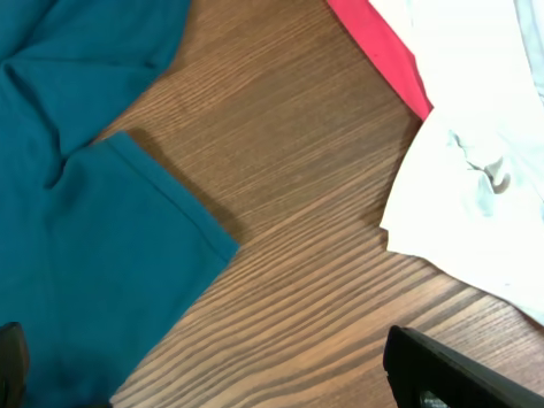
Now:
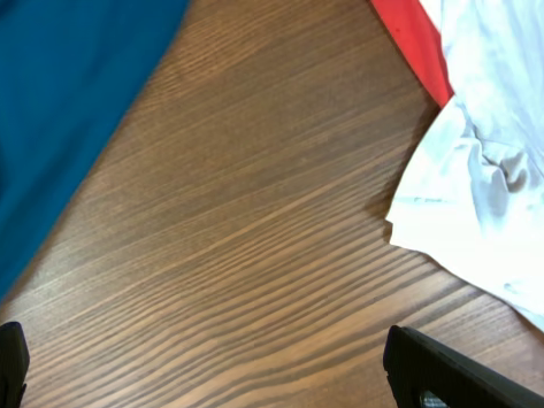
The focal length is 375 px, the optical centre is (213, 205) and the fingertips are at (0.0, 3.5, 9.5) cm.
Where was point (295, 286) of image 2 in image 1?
[299, 295]
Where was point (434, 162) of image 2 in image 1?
[422, 169]
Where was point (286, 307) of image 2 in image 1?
[293, 316]
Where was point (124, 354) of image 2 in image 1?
[142, 368]
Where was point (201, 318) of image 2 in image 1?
[212, 330]
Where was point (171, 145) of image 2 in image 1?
[178, 170]
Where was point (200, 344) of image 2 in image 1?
[213, 355]
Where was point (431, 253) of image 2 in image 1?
[428, 257]
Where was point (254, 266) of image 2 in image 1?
[260, 277]
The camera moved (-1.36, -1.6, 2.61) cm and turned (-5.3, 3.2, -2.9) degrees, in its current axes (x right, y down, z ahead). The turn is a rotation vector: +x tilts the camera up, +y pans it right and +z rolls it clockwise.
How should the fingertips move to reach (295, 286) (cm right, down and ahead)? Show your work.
Same point in image 1: (299, 295)
Lens distortion: small
Without the rotation = (299, 295) rotated by (5.3, -3.2, 2.9) degrees = (272, 262)
Disparity in y = 262 - 286 = -24 px
Pixels from centre = 262 - 205 = 57 px
Depth = (focal length * move down - pixels from centre * move ahead) / disparity = (375 * (-1.6) - 57 * 2.61) / (-24) = (-600 - 148.77) / (-24) = -748.77 / (-24) = 31.2 cm
Right of the camera = (x - centre x) * depth / focal length = (295 - 213) * 31.2 / 375 = 6.8 cm
Down from the camera = (y - centre y) * depth / focal length = (286 - 205) * 31.2 / 375 = 6.7 cm
Offset = (right, down, depth) - fingertips = (6.8, 6.7, 31.2) - (0.0, 3.5, 9.5) = (6.8, 3.2, 21.7) cm
If I closed now, would that point be between the fingertips? no
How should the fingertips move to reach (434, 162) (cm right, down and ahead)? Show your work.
Same point in image 1: (422, 169)
Lens distortion: small
Without the rotation = (422, 169) rotated by (5.3, -3.2, 2.9) degrees = (400, 145)
Disparity in x = 400 - 434 = -34 px
Pixels from centre = 400 - 213 = 187 px
Depth = (focal length * move right - pixels from centre * move ahead) / disparity = (375 * (-1.36) - 187 * 2.61) / (-34) = (-510 - 488.07) / (-34) = -998.07 / (-34) = 29.4 cm
Right of the camera ≈ 17.5 cm
Down from the camera ≈ -3.4 cm
Offset = (right, down, depth) - fingertips = (17.5, -3.4, 29.4) - (0.0, 3.5, 9.5) = (17.5, -6.9, 19.9) cm
If I closed now, would that point be between the fingertips? no
